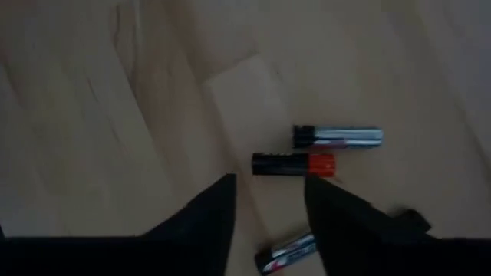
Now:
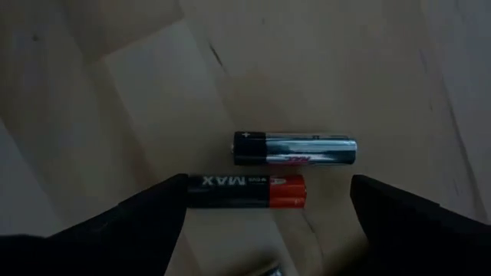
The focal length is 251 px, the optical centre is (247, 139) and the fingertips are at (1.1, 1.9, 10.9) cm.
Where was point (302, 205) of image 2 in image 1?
[333, 174]
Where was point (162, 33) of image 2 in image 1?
[244, 64]
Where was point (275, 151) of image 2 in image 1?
[321, 138]
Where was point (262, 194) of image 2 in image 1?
[305, 166]
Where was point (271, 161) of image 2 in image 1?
[317, 144]
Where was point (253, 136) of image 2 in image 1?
[306, 128]
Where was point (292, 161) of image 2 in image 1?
[333, 144]
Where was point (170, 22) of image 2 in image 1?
[250, 57]
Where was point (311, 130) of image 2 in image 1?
[349, 123]
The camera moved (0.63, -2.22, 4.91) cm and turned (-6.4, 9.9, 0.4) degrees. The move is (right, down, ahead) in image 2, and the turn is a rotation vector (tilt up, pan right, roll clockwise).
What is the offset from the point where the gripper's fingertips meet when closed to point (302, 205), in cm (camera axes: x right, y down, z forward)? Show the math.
Match in image 1: (333, 174)
Lens distortion: small
With the camera's turn undone = (333, 174) rotated by (6.4, -9.9, -0.4) degrees = (286, 144)
Parallax in y = 144 - 205 = -61 px
Pixels from centre = 144 - 139 = 5 px
Depth = (focal length * move down - pixels from centre * move ahead) / parallax = (251 * (-2.22) - 5 * 4.91) / (-61) = (-557.22 - 24.55) / (-61) = -581.77 / (-61) = 9.5 cm
Right of the camera = (x - centre x) * depth / focal length = (302 - 247) * 9.5 / 251 = 2.1 cm
Down from the camera = (y - centre y) * depth / focal length = (205 - 139) * 9.5 / 251 = 2.5 cm
Offset = (right, down, depth) - fingertips = (2.1, 2.5, 9.5) - (1.1, 1.9, 10.9) = (1.0, 0.6, -1.4) cm
Between the fingers? yes
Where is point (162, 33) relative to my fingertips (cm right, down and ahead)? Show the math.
Match in image 1: (244, 64)
Lens distortion: small
With the camera's turn undone = (244, 64) rotated by (6.4, -9.9, -0.4) degrees = (198, 31)
Parallax in x = 198 - 162 = 36 px
Pixels from centre = 198 - 247 = -49 px
Depth = (focal length * move right - pixels from centre * move ahead) / parallax = (251 * 0.63 - (-49) * 4.91) / 36 = (158.13 - (-240.59)) / 36 = 398.72 / 36 = 11.1 cm
Right of the camera = (x - centre x) * depth / focal length = (162 - 247) * 11.1 / 251 = -3.8 cm
Down from the camera = (y - centre y) * depth / focal length = (33 - 139) * 11.1 / 251 = -4.7 cm
Offset = (right, down, depth) - fingertips = (-3.8, -4.7, 11.1) - (1.1, 1.9, 10.9) = (-4.9, -6.6, 0.2) cm
Between the fingers? no
